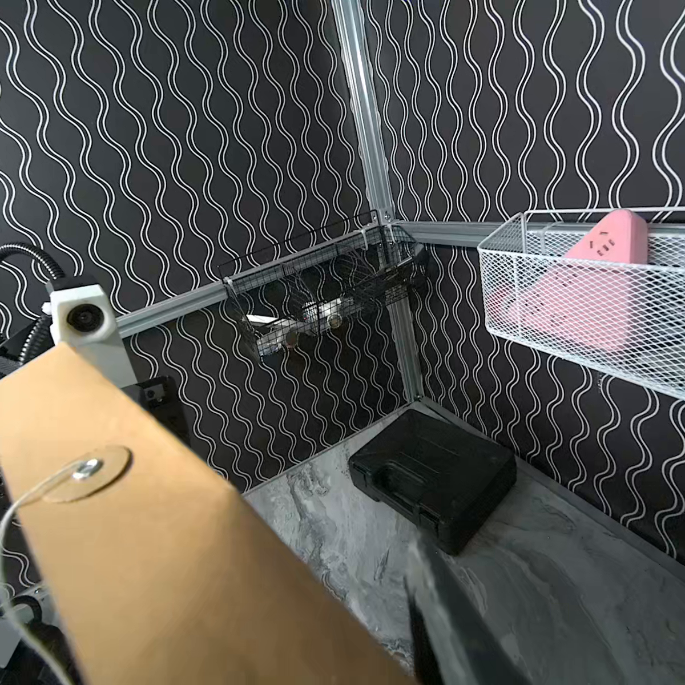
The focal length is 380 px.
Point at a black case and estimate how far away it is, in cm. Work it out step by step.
Location: (431, 469)
Opposite edges: (381, 432), (491, 511)
Size in the image = sqrt((491 - 381)**2 + (511 - 432)**2) = 135 px
Physical size ~ 22.7 cm
Depth = focal length * physical size / size in the image = 380 * 22.7 / 135 = 63.9 cm
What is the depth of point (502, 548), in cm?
56.2
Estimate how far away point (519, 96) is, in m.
0.512
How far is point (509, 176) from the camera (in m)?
0.563
